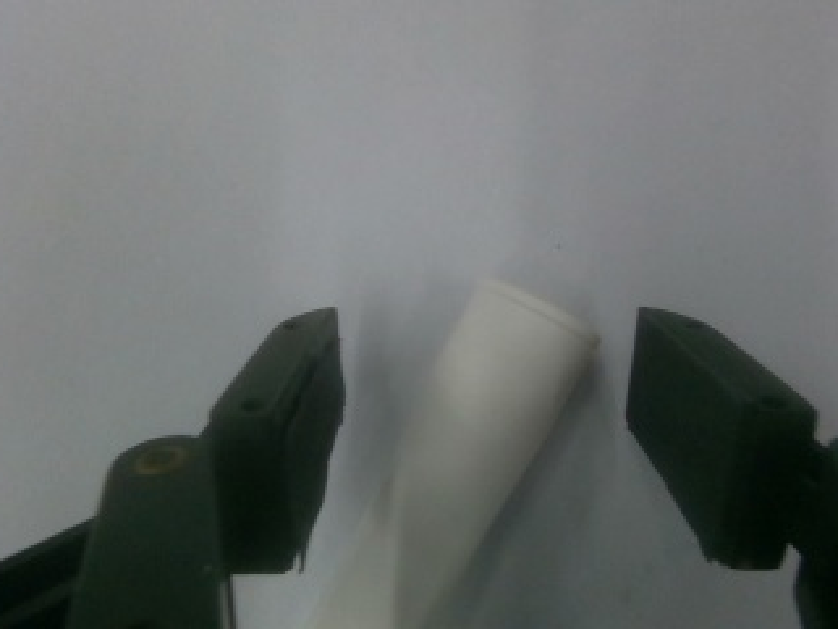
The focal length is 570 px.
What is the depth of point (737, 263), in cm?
12.0
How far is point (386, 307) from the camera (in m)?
0.12
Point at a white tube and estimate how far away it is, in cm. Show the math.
Position in the image: (472, 444)
Edges: (400, 447), (502, 506)
Size in the image = √((502 − 400)² + (506 − 447)²) = 118 px
Physical size ≈ 2.2 cm
Distance = focal length × physical size ÷ size in the image = 570 × 2.2 ÷ 118 = 10.6 cm
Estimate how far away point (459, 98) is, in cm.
12.7
